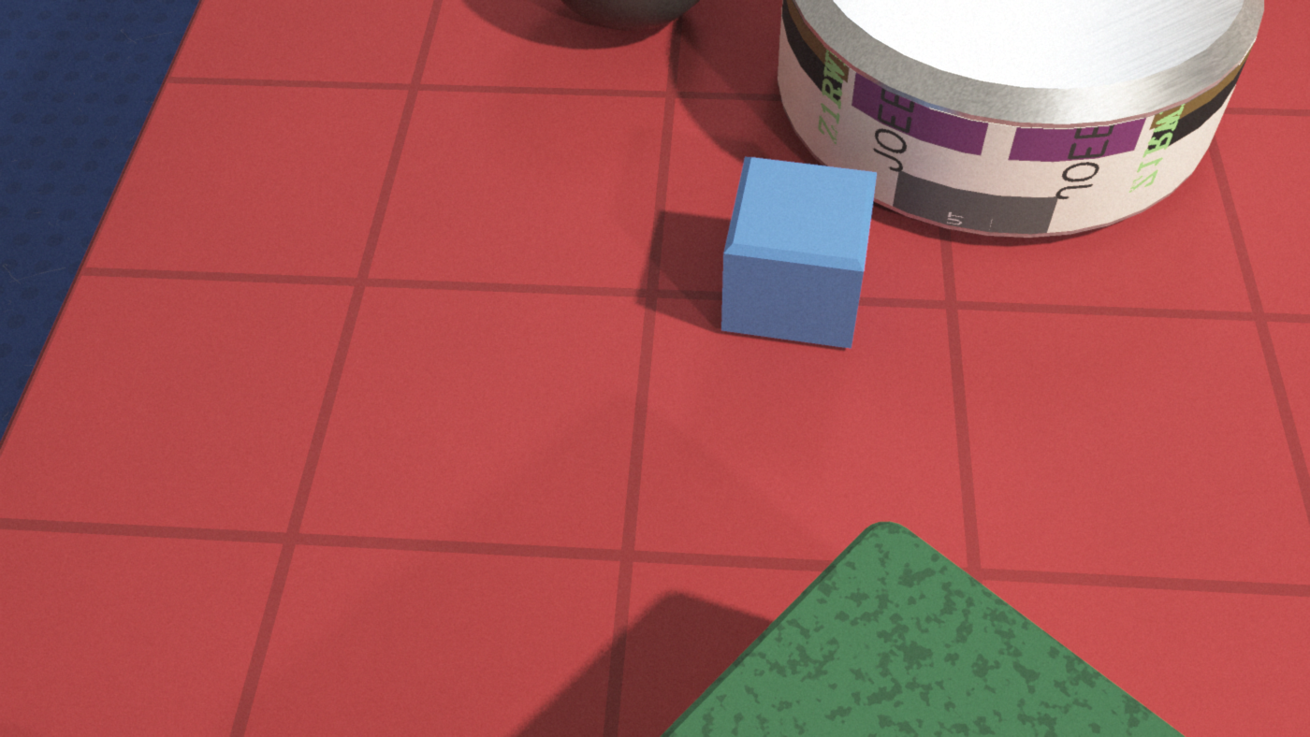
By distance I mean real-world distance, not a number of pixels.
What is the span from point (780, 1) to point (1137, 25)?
0.085 metres

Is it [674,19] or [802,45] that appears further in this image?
[674,19]

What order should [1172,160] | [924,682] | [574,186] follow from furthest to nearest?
[574,186] > [1172,160] > [924,682]

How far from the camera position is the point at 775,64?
0.264m

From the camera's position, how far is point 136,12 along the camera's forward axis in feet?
4.492

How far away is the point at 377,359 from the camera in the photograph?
221 millimetres

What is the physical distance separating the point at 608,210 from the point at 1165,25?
10.2 cm

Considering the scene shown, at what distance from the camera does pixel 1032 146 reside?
0.693 feet

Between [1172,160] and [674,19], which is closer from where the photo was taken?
[1172,160]

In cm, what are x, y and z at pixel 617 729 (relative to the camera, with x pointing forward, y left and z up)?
(18.0, 0.5, -5.1)

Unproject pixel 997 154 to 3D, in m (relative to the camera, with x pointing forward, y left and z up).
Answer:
(0.214, -0.057, 0.036)

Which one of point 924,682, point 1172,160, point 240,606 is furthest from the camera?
point 1172,160

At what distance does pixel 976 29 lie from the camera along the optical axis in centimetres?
21.5

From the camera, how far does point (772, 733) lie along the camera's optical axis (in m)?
0.140

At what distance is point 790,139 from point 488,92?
63 mm

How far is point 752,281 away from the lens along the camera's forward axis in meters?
0.209

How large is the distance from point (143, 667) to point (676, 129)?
138 millimetres

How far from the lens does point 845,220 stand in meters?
0.207

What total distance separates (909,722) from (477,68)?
174 millimetres

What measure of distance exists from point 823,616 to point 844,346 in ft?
0.255

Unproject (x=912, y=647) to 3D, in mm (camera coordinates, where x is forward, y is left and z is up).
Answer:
(146, -29, -32)

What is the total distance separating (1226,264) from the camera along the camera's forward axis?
0.229 meters
